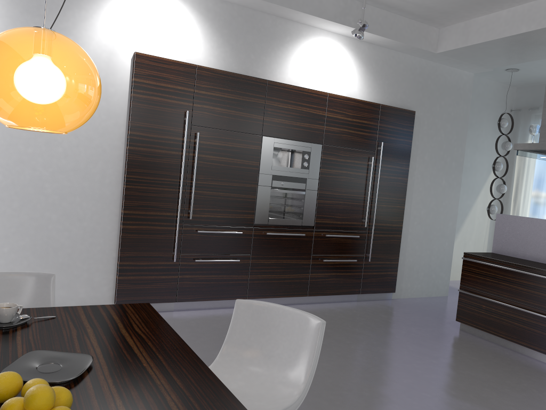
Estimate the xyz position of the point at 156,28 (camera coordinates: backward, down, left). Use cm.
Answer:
(-453, -169, 112)

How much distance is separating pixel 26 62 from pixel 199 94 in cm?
350

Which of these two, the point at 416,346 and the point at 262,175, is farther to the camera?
the point at 262,175

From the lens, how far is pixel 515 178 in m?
8.31

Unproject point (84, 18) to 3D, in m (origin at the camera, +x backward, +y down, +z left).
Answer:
(-4.22, -1.66, 1.68)

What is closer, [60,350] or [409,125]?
[60,350]

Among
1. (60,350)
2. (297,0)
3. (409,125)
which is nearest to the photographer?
(60,350)

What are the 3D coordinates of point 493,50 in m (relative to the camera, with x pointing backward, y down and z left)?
(-5.57, -1.82, -2.60)

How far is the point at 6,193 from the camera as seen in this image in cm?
405

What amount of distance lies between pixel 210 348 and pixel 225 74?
2.69m

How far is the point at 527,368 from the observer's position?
418 centimetres

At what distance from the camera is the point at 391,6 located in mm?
5325

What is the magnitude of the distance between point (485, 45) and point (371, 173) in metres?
1.93

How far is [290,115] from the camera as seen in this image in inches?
207

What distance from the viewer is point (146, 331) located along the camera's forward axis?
1917 mm

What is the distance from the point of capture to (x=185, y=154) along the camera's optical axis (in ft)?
15.5

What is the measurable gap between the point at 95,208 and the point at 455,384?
344 centimetres

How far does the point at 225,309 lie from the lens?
5.08 m

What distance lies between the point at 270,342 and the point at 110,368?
39.6 inches

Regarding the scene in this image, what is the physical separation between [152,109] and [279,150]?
162 centimetres

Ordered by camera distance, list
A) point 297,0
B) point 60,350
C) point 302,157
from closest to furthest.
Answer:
point 60,350 → point 297,0 → point 302,157

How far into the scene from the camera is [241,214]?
5.08m
